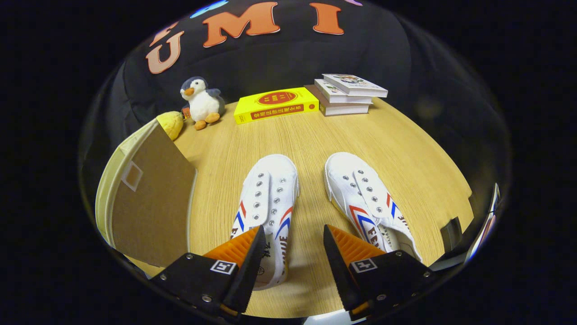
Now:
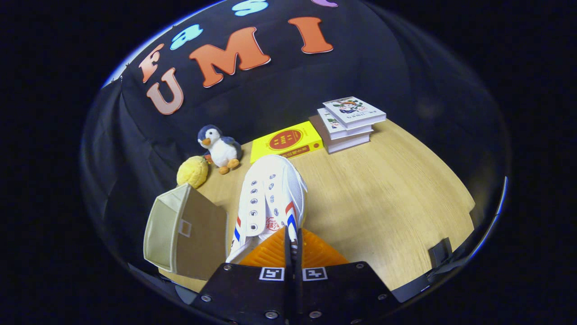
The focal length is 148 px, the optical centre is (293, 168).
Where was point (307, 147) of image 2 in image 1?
[302, 106]
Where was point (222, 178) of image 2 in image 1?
[196, 134]
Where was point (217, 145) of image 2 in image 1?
[200, 96]
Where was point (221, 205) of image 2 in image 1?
[191, 161]
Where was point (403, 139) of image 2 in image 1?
[401, 119]
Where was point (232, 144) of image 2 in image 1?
[216, 97]
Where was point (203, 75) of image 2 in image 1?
[207, 36]
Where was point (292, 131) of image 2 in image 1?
[286, 92]
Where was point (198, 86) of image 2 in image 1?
[198, 46]
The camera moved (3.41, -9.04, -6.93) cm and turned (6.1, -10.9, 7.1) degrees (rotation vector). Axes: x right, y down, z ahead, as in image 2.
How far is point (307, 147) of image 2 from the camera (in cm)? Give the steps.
Match in image 1: (302, 106)
Lens distortion: too large to triangulate
Estimated depth ≈ 48.4 cm
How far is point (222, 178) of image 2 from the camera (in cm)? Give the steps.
Match in image 1: (196, 134)
Lens distortion: too large to triangulate
Estimated depth ≈ 54.3 cm
